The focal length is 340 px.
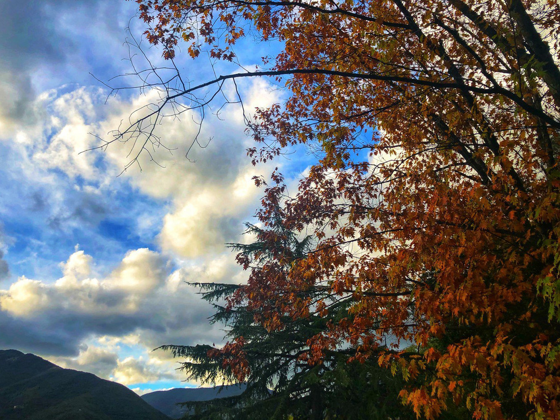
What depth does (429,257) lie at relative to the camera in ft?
16.7

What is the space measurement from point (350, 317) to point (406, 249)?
6.94m

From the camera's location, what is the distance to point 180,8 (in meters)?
5.77

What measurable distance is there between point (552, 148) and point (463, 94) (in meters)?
1.66

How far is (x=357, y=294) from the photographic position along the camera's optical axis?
5.97 m

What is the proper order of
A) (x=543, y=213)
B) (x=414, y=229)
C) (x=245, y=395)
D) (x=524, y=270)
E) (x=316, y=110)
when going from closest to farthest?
1. (x=543, y=213)
2. (x=414, y=229)
3. (x=524, y=270)
4. (x=316, y=110)
5. (x=245, y=395)

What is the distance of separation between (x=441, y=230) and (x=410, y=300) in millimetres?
1938

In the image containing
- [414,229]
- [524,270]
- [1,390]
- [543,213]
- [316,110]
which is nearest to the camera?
[543,213]

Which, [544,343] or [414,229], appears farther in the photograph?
[544,343]

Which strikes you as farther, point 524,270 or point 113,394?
point 113,394

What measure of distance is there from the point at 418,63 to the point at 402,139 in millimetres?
1787

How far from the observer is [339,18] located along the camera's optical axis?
7256 mm

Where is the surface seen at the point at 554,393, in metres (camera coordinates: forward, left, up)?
(4.29, -3.51, -2.35)

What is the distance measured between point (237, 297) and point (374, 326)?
5390mm

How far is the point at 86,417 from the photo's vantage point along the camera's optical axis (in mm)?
32015

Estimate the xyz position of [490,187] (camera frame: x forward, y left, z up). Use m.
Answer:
(5.40, -3.39, 0.36)

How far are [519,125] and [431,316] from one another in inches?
138

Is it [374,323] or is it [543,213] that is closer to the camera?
[543,213]

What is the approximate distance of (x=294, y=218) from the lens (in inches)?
322

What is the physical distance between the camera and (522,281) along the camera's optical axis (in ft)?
19.8

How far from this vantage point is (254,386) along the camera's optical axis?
1368 cm

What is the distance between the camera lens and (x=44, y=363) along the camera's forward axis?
48.5m

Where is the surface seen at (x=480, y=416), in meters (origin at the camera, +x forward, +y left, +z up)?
(4.72, -2.83, -2.90)
